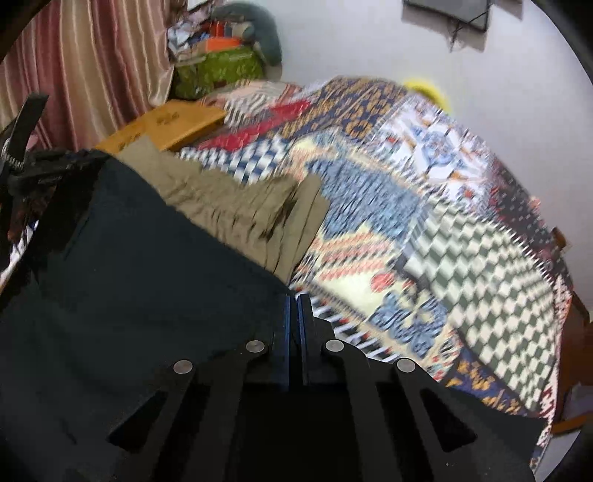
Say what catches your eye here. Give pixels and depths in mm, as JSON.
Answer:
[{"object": "patchwork quilt", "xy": [426, 223], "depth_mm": 184}]

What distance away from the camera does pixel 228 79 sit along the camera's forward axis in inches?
42.64

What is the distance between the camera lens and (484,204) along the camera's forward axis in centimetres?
24.9

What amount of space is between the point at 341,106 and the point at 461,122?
1.00 metres

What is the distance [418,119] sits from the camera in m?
0.34

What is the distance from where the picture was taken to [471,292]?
0.16 meters

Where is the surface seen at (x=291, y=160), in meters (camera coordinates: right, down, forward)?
(0.001, -0.102, 0.263)

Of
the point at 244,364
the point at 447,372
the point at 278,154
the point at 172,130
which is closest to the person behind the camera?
the point at 244,364

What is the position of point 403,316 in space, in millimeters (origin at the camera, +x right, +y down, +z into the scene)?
(81, 51, 146)

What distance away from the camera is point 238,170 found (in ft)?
0.94

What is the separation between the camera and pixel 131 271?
14.6 cm

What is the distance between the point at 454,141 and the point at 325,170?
1.051ft

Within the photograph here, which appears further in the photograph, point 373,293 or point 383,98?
point 383,98

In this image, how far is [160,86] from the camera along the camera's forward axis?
3.532ft

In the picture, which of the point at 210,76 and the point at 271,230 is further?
the point at 210,76

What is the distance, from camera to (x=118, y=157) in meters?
0.26

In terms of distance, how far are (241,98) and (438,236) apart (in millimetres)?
772

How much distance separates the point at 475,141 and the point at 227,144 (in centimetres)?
50.3
